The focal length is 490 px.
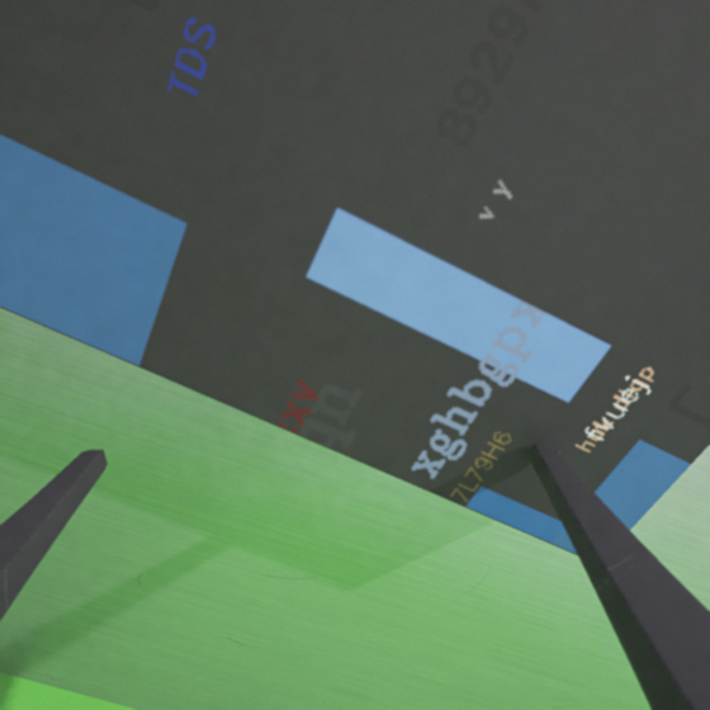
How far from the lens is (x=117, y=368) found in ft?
0.484

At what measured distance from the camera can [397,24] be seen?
85mm

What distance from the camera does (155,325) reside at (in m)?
0.109

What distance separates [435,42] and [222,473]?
13.3 centimetres

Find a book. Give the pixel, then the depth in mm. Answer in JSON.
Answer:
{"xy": [382, 225], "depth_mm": 98}

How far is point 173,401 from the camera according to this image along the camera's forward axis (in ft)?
0.496

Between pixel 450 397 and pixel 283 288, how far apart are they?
0.147 feet

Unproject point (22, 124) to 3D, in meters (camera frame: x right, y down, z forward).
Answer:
(-0.063, -0.044, 0.094)

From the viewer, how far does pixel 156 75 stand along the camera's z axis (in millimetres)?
90

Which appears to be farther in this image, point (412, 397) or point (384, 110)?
point (412, 397)

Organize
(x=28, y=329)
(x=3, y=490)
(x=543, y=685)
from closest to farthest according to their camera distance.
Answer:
(x=28, y=329)
(x=3, y=490)
(x=543, y=685)

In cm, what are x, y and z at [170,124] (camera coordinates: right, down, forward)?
(-3.5, -4.3, 9.3)

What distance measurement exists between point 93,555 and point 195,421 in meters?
0.072

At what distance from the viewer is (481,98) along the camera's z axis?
89mm

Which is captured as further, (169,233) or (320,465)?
(320,465)

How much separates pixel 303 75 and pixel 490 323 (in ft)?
0.198

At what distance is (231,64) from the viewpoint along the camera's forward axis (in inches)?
3.48

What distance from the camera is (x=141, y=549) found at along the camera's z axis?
0.576 ft
